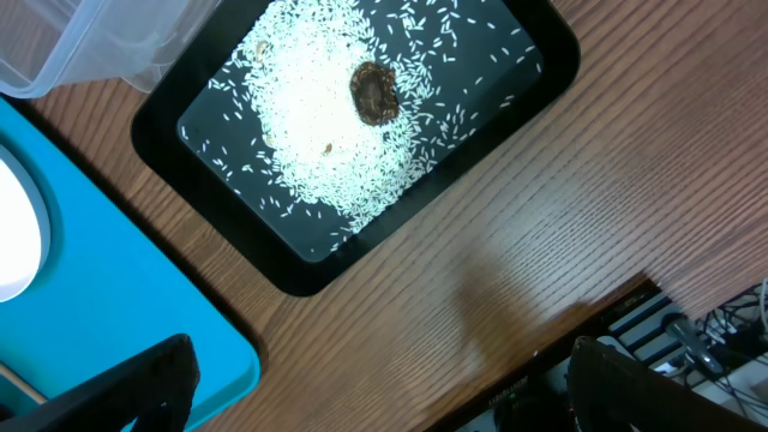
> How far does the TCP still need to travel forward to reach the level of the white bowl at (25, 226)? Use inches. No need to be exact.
Roughly 10 in.
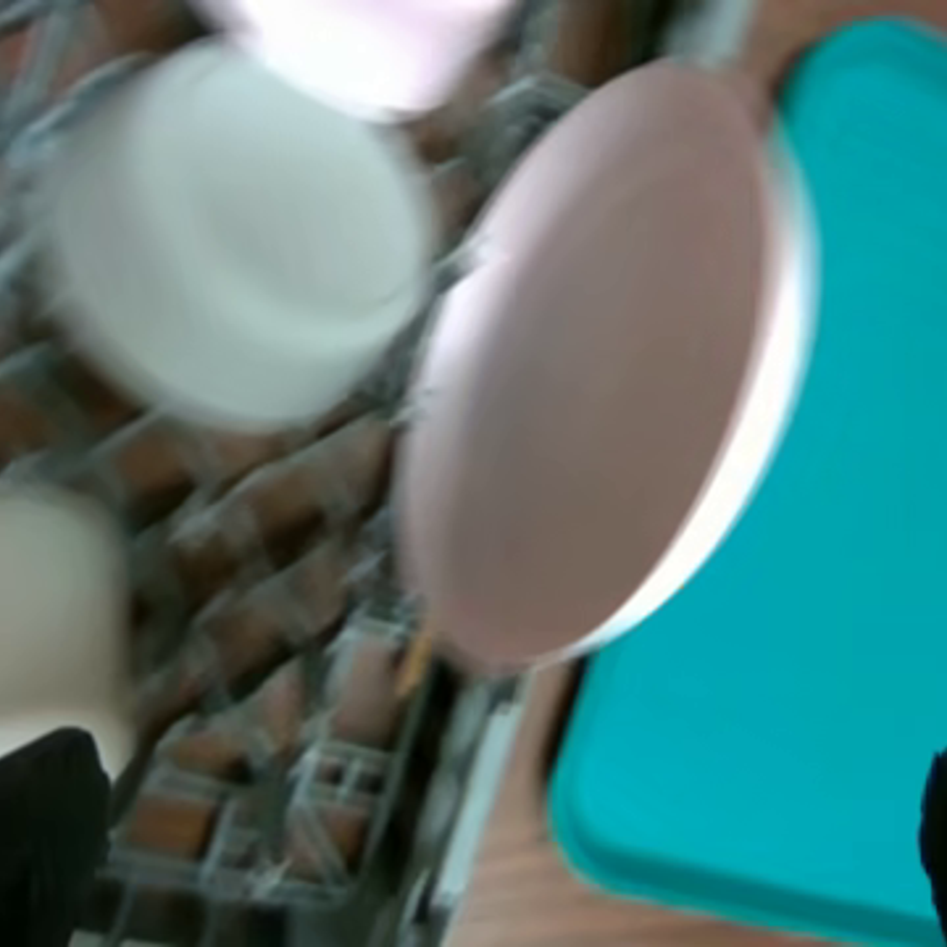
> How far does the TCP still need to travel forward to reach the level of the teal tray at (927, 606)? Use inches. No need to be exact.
Roughly 11 in.
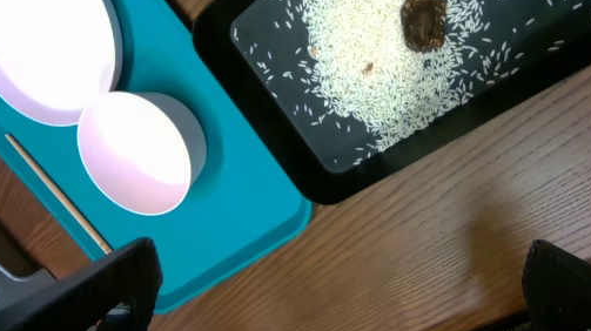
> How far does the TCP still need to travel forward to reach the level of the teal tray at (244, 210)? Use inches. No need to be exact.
Roughly 10 in.
